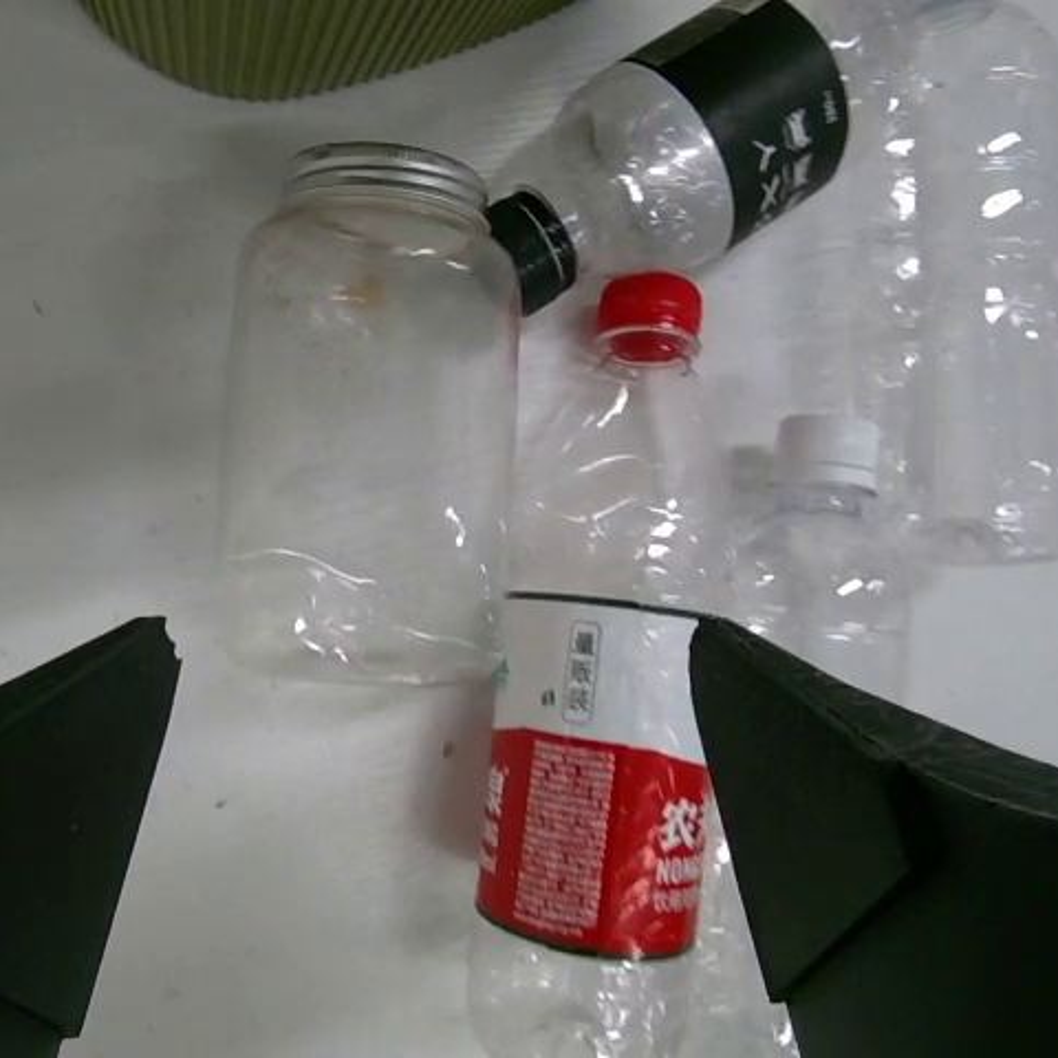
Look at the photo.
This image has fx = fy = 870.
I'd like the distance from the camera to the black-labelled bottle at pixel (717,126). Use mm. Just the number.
223
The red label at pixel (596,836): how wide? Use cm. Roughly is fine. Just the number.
6
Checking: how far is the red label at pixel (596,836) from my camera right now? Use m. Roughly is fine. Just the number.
0.22
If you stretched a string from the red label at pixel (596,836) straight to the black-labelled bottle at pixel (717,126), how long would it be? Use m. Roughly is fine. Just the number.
0.19
